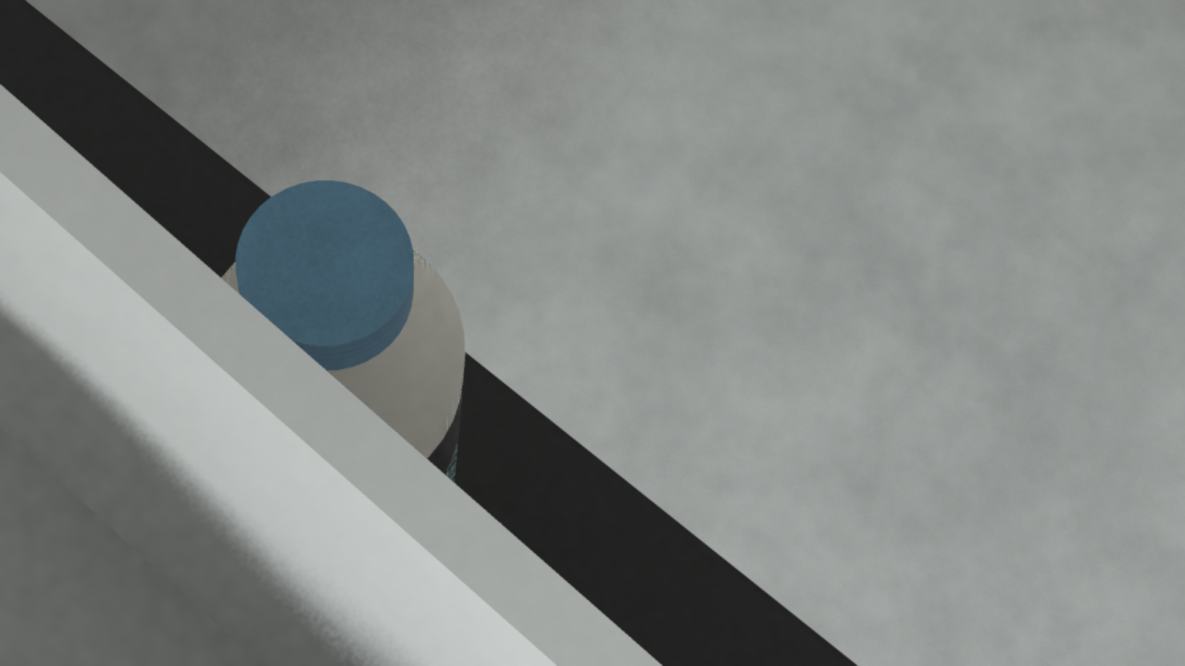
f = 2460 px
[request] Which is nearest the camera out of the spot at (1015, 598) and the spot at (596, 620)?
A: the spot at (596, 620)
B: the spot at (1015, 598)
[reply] A: the spot at (596, 620)
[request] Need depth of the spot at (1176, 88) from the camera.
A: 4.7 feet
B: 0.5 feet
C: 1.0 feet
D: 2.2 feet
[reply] A: 4.7 feet
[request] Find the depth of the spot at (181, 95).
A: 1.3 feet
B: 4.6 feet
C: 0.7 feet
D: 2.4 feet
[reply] B: 4.6 feet
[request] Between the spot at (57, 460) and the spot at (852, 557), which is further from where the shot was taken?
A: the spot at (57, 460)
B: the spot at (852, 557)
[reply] B: the spot at (852, 557)
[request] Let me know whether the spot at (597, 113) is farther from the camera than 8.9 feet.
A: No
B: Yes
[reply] A: No
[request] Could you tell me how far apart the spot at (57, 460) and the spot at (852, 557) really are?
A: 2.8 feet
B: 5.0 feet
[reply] A: 2.8 feet
